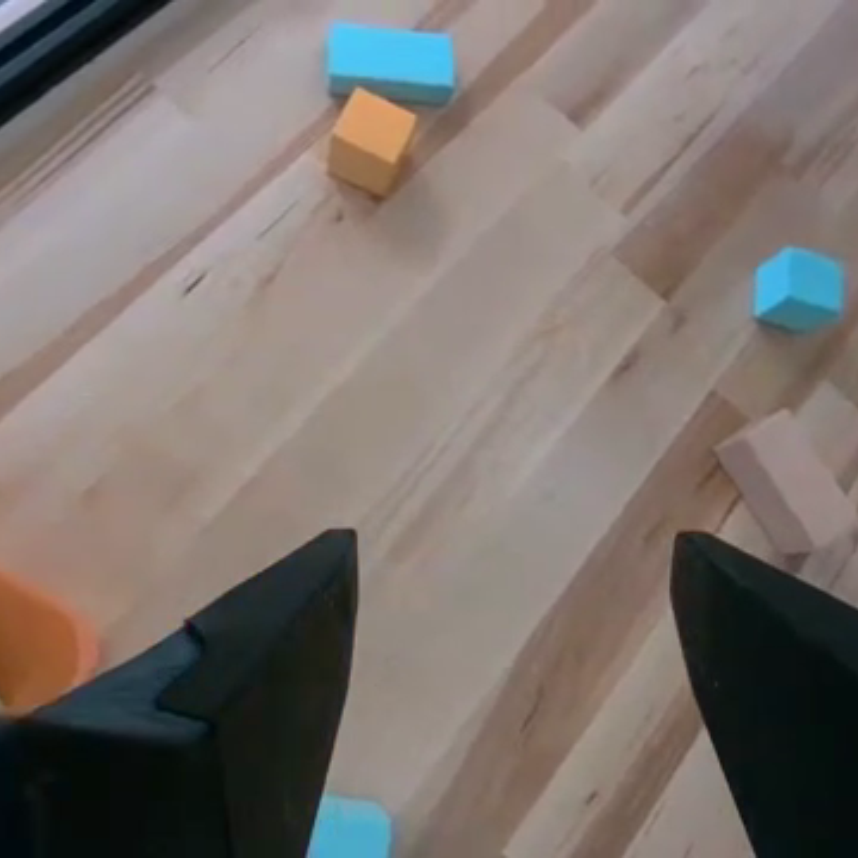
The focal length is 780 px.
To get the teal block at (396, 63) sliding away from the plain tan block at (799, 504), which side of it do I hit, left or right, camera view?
right

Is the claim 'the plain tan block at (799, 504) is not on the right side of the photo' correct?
no

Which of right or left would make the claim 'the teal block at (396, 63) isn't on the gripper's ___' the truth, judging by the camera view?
right

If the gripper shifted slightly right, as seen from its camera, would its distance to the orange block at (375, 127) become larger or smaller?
larger

